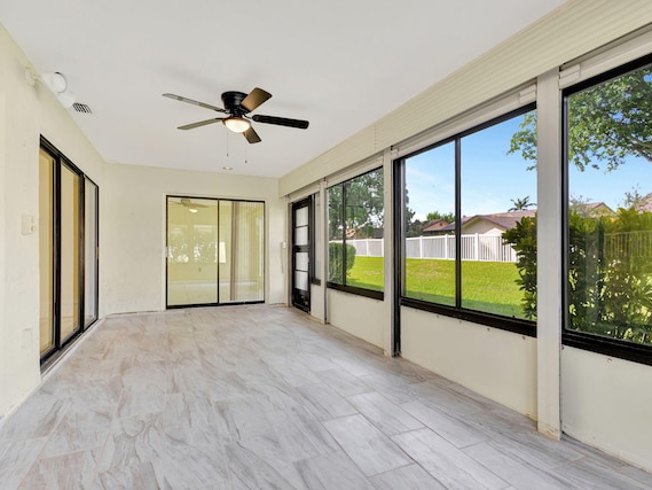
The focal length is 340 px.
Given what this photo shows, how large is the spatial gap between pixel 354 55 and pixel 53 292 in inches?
161

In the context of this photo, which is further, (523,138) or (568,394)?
(523,138)

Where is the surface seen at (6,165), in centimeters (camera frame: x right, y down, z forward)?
(-242, -60, 261)

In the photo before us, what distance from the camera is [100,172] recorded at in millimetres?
6206

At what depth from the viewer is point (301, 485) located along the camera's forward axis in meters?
1.86

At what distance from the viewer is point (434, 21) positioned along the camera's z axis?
2.45 m

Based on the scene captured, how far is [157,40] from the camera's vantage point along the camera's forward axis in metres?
2.70

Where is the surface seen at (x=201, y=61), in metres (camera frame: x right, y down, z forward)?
(-1.08, -1.59, 2.99)

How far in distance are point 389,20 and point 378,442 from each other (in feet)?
9.60

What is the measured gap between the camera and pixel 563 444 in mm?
2243

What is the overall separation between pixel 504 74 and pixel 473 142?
2.25ft

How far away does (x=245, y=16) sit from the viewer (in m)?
2.43

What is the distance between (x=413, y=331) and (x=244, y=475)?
8.09ft

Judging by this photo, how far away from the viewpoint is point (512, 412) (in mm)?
2681

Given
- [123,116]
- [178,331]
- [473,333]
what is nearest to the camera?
[473,333]

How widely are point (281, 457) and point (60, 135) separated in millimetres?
4118

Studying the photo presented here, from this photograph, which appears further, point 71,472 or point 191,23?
point 191,23

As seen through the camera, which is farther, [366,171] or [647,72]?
[366,171]

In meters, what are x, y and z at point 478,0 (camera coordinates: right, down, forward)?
(1.00, -1.59, 2.24)

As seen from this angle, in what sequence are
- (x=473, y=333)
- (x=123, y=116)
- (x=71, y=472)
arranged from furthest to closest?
1. (x=123, y=116)
2. (x=473, y=333)
3. (x=71, y=472)

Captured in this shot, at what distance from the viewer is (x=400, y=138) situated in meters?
3.90

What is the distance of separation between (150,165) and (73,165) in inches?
89.4

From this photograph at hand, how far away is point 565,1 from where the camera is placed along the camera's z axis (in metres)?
2.21
